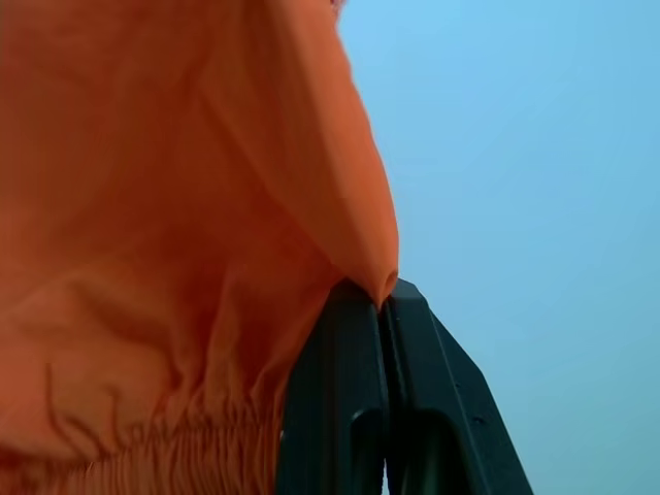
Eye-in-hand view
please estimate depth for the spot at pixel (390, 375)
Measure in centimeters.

6.8 centimeters.

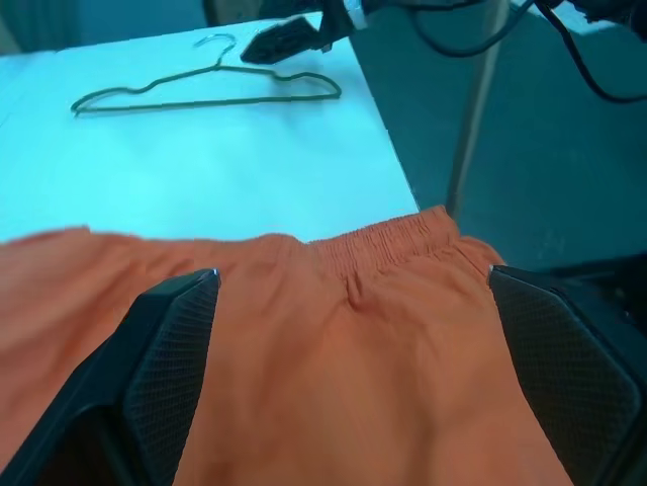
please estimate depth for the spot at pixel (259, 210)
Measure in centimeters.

30.0 centimeters.

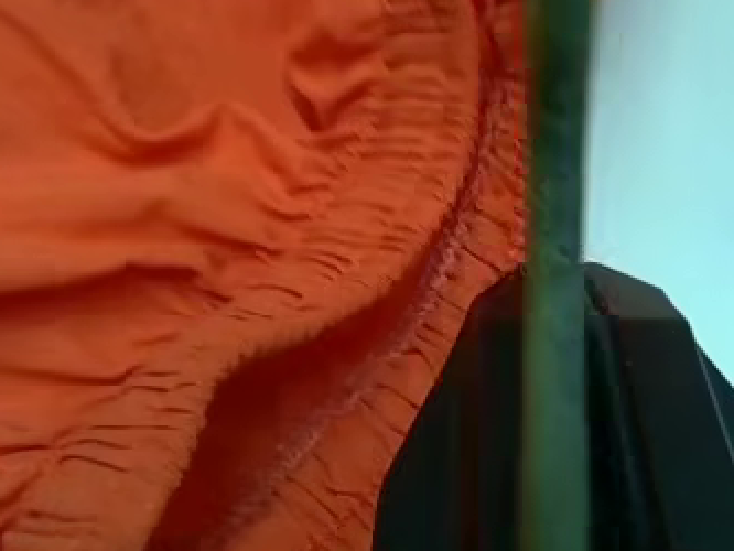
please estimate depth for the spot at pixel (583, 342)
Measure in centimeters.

7.2 centimeters.

